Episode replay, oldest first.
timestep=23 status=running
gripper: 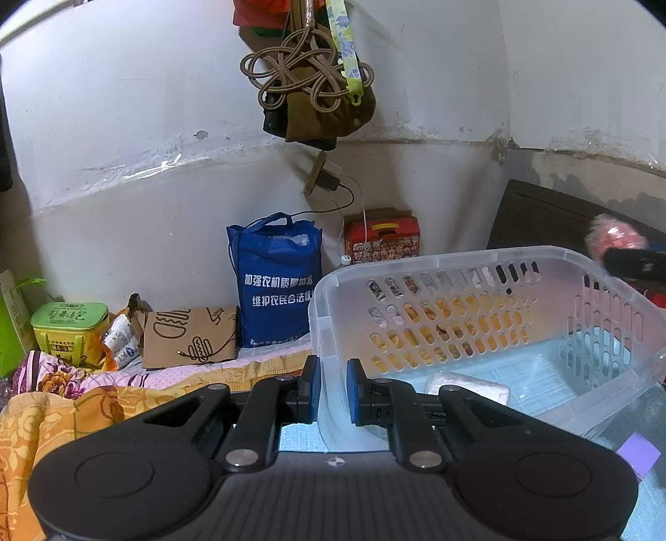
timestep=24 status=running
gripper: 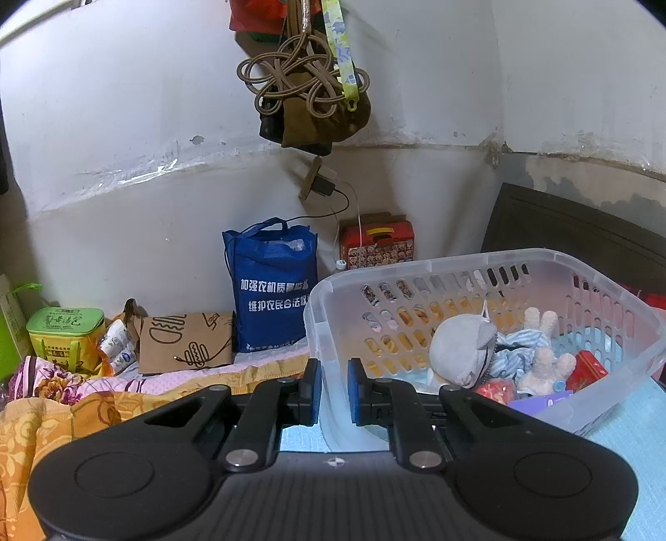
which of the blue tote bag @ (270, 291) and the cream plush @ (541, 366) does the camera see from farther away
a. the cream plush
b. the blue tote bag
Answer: b
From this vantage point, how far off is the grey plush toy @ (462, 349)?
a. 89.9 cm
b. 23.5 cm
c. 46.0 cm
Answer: b
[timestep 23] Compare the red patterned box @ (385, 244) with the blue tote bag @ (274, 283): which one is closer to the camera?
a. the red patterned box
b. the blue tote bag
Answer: b
